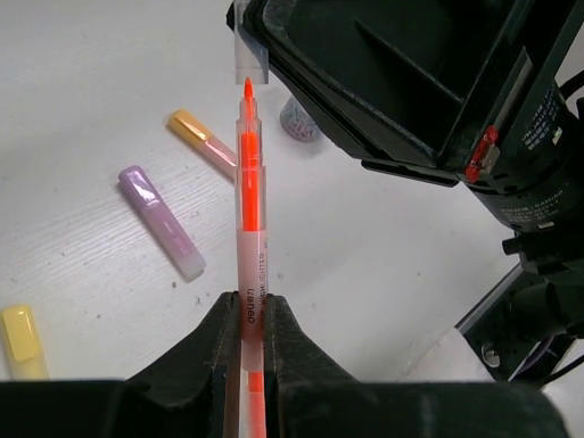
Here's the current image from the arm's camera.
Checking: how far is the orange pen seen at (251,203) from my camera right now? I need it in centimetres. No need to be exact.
13 cm.

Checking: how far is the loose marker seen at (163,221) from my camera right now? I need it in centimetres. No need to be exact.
41 cm.

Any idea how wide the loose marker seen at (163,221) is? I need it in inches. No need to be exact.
Somewhere near 1 in.

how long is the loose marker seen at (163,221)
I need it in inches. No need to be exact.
I make the loose marker seen at (163,221) about 5 in.

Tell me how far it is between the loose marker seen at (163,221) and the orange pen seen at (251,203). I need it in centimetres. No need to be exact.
Somewhere around 30 cm.

